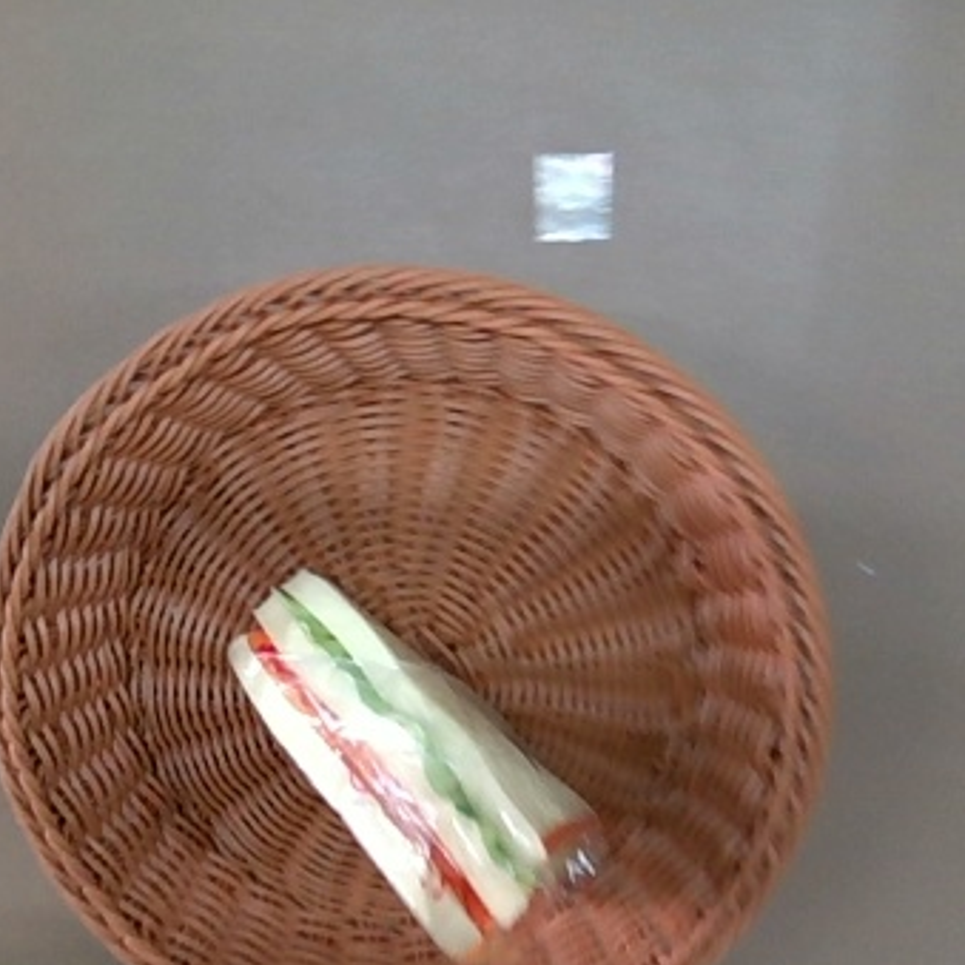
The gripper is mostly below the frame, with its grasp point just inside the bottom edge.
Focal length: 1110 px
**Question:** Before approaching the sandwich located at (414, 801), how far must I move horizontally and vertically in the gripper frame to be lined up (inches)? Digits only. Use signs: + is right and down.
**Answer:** -0.2, 1.5

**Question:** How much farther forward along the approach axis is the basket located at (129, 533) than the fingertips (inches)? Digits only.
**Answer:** 9.9

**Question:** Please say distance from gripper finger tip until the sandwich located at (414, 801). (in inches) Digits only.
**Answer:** 7.1

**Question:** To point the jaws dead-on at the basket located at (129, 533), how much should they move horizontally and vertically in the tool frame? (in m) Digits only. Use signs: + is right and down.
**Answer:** -0.113, -0.037

